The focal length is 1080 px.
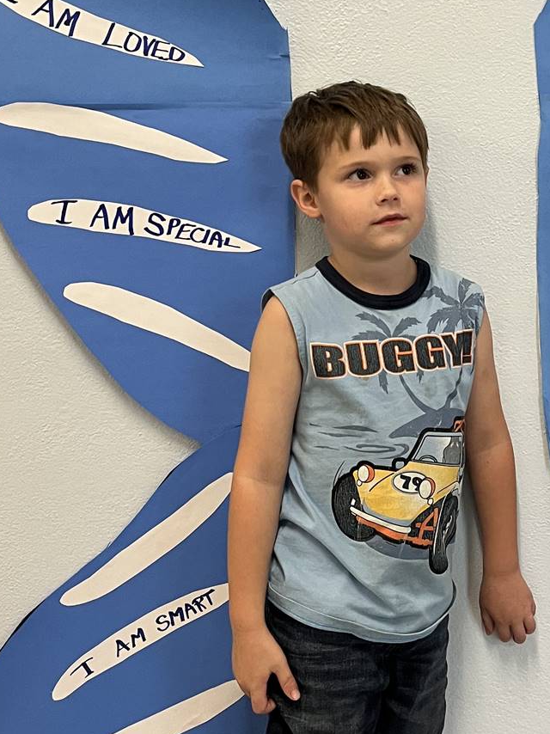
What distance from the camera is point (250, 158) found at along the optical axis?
3.89 feet

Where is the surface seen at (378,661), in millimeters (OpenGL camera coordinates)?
(108, -292, -1152)

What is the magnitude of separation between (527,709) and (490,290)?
1.58ft

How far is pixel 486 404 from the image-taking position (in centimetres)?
117

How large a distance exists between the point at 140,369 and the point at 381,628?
384 mm

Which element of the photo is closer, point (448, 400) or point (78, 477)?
point (448, 400)

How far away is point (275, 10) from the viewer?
3.81ft

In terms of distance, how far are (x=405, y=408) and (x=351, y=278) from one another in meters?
0.14

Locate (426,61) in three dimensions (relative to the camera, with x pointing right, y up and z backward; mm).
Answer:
(166, 336, -1152)

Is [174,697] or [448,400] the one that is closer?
[448,400]

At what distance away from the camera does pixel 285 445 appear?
1.12 meters

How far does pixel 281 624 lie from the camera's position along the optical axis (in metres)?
1.15

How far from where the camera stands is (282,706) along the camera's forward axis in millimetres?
1152

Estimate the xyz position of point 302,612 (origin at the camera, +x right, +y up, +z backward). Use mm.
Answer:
(30, -237, -1127)

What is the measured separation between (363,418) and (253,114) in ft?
1.17

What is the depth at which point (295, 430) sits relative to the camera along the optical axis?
3.74ft

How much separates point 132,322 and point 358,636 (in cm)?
41

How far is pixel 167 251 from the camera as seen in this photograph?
1221mm

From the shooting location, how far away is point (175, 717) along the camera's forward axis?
1.33 m

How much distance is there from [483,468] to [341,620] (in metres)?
0.22
